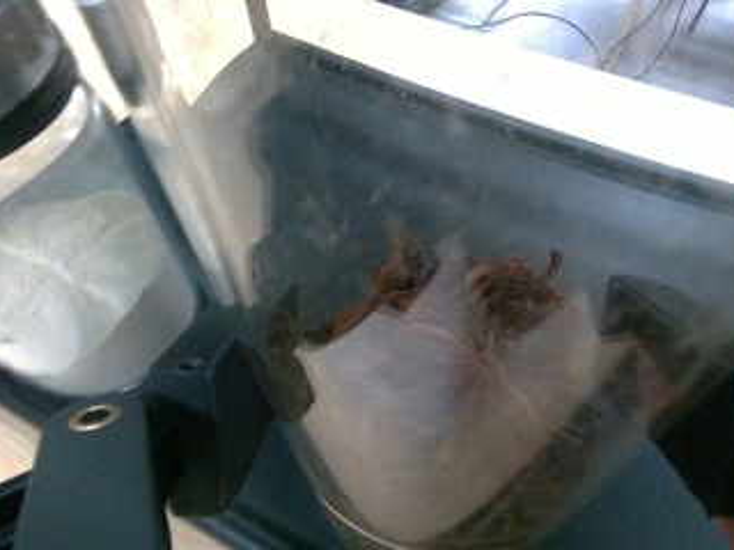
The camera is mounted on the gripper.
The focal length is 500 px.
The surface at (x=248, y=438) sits 8.5 centimeters from the camera.
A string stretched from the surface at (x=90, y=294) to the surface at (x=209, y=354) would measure 6.7 centimeters.
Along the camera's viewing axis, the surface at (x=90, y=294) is 12.8 centimeters out.
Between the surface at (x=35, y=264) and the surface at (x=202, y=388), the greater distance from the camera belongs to the surface at (x=35, y=264).
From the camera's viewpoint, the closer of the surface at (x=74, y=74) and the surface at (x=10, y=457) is the surface at (x=74, y=74).
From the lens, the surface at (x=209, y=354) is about 7.7 centimeters away.
